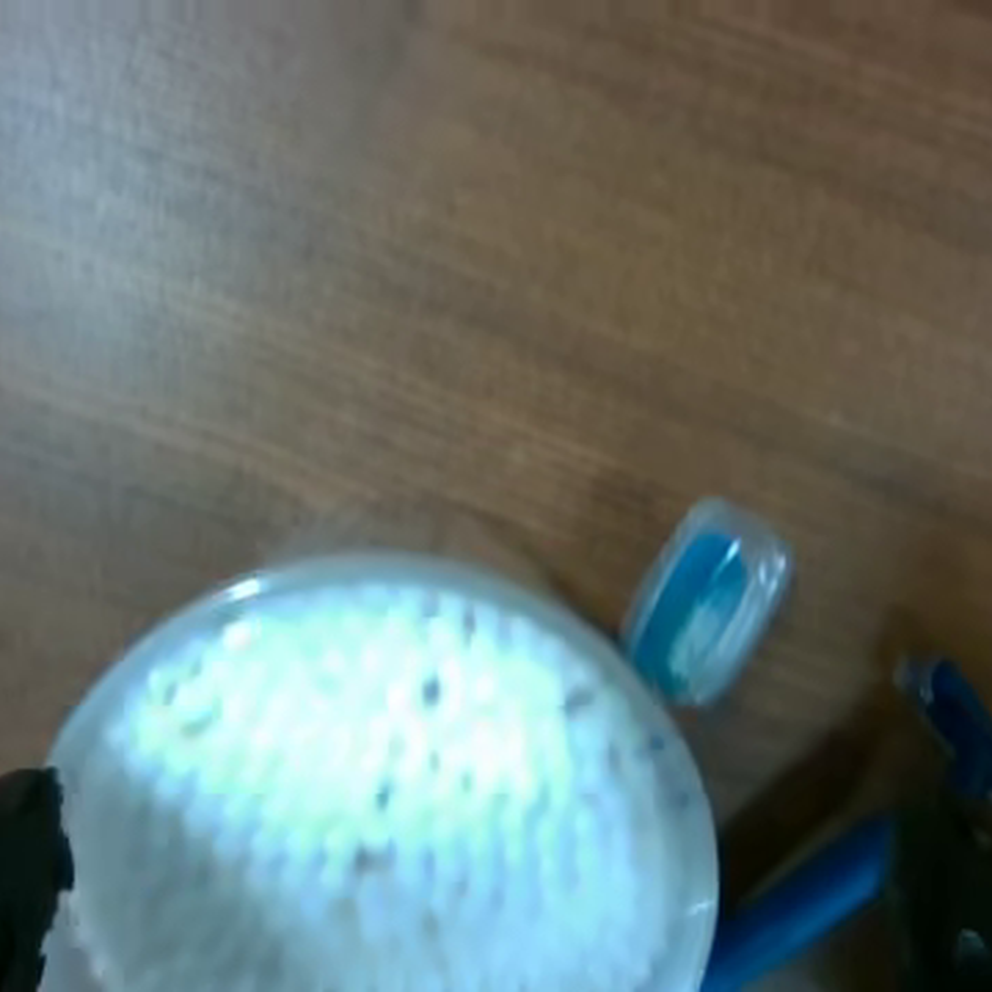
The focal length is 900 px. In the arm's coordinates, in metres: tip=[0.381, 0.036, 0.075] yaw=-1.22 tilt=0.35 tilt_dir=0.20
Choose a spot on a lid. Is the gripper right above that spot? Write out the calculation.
Lid: at (395, 772)
Spot straight below the gripper: (451, 617)
Offset right in the picture ≈ -0.008 m
Offset up in the picture ≈ 0.002 m
Picture right, in the arm's axes = (cos(yaw), sin(yaw)) = (cos(-1.22), sin(-1.22)) = (0.344, -0.939)
Picture up, in the arm's axes = (-sin(yaw), cos(yaw)) = (0.939, 0.344)
Move = offset right × picture right + offset up × picture up = -0.008 × (0.344, -0.939) + 0.002 × (0.939, 0.344) = (-0.001, 0.008) m
Target = tip + move = (0.381, 0.036) + (-0.001, 0.008) = (0.380, 0.044) m
Distance to move = √((-0.001)² + 0.008²) = 0.008 m
Lined up (within 0.02 m)? 0.008 < 0.02, so yes
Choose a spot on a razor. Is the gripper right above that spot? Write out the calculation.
Razor: at (974, 731)
Spot straight below the gripper: (451, 617)
Offset right in the picture ≈ 0.108 m
Offset up in the picture ≈ -0.022 m
Picture right, in the arm's axes = (cos(yaw), sin(yaw)) = (cos(-1.22), sin(-1.22)) = (0.344, -0.939)
Picture up, in the arm's axes = (-sin(yaw), cos(yaw)) = (0.939, 0.344)
Move = offset right × picture right + offset up × picture up = 0.108 × (0.344, -0.939) + (-0.022) × (0.939, 0.344) = (0.016, -0.109) m
Target = tip + move = (0.381, 0.036) + (0.016, -0.109) = (0.397, -0.073) m
Distance to move = √(0.016² + (-0.109)²) = 0.110 m
Lined up (within 0.02 m)? 0.110 ≥ 0.02, so no
